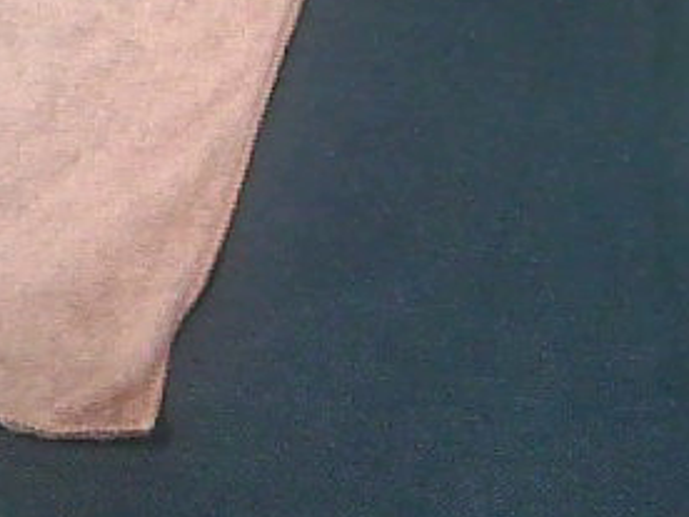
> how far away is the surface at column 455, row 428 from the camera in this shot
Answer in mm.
390 millimeters
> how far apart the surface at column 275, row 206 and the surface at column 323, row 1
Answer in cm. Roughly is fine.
11 centimeters
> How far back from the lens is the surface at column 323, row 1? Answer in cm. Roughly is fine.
51 centimeters
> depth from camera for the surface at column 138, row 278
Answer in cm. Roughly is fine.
43 centimeters
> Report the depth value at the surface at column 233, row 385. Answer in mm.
404 millimeters
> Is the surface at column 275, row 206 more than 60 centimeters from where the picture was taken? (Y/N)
N
